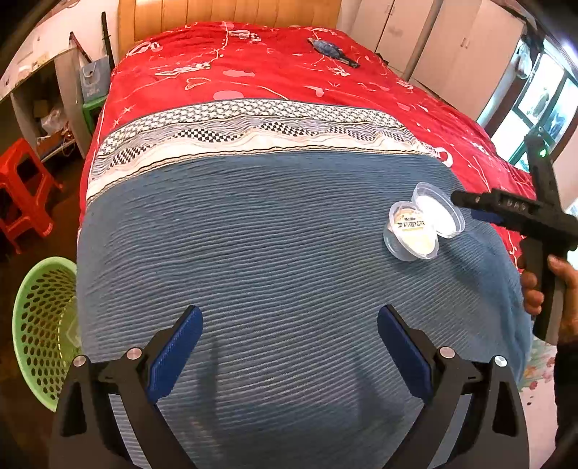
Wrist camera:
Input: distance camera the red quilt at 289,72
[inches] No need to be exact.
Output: Somewhere near 19 in.
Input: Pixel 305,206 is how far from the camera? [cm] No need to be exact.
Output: Its depth is about 23 cm.
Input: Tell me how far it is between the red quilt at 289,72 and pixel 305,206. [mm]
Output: I get 522 mm.
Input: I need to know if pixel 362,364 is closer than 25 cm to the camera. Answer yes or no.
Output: yes
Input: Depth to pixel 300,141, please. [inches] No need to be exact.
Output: About 12 in.
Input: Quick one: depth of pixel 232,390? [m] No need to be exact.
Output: Somewhere near 0.13 m.
